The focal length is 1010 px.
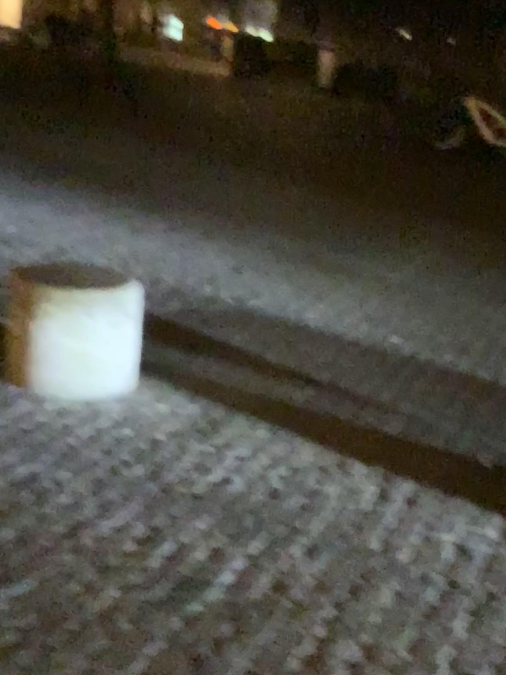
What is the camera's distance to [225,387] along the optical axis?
13.8ft

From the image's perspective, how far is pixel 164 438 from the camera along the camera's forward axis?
11.8ft

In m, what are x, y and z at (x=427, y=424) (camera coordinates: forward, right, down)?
(4.05, 0.71, 0.35)

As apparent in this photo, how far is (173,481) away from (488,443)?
1344 mm

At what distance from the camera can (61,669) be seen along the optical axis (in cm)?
222

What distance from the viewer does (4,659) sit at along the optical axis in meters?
2.22

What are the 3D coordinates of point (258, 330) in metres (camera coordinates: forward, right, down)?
(5.00, 0.03, -0.03)

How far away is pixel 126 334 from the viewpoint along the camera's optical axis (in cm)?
395

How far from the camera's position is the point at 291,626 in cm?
251

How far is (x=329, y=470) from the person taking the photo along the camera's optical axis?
3.52 meters

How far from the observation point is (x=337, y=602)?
266 centimetres

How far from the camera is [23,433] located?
3503mm

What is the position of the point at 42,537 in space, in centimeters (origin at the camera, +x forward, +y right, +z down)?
(280, -58, 55)
